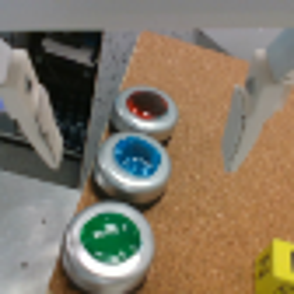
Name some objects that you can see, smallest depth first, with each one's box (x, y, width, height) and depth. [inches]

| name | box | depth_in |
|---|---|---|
| green push button | [80, 214, 60, 52] | 10.5 |
| yellow block | [256, 238, 38, 56] | 11.1 |
| blue push button | [116, 136, 45, 42] | 12.8 |
| red push button | [126, 91, 42, 28] | 14.8 |

